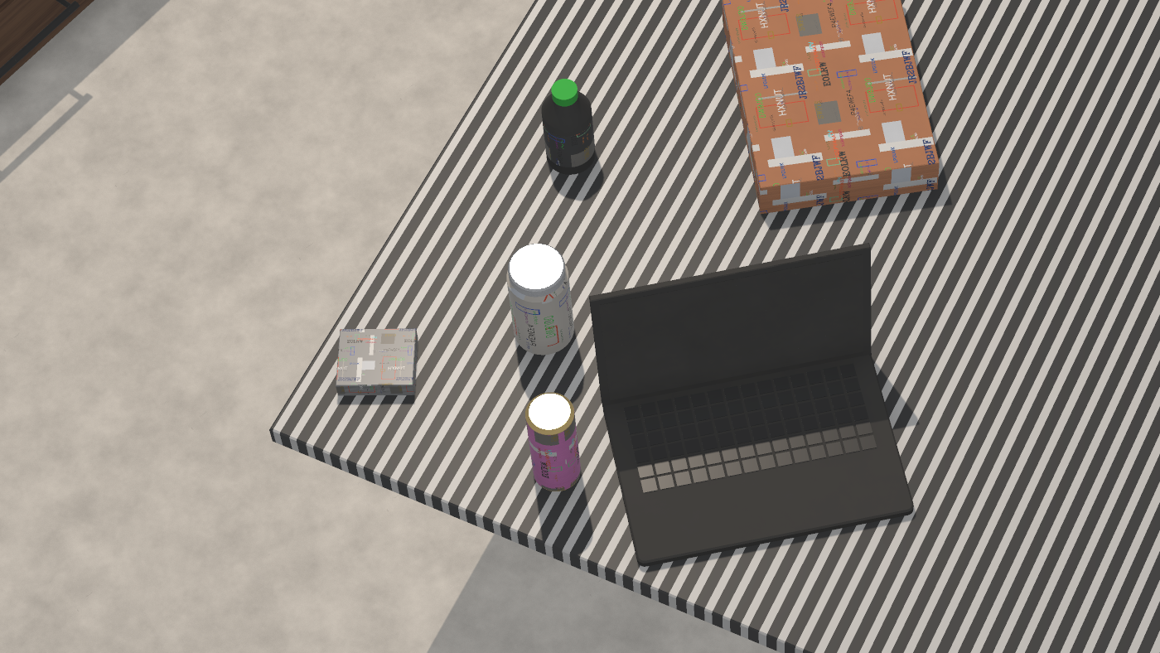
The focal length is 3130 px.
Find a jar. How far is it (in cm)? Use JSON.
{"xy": [540, 299], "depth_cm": 345.2}
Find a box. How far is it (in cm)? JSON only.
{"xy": [377, 362], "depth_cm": 353.4}
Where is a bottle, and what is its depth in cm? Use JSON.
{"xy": [567, 128], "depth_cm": 360.7}
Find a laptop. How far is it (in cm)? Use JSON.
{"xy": [747, 405], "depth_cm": 349.0}
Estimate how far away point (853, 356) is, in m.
3.52
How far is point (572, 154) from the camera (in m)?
3.65
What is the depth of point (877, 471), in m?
3.44
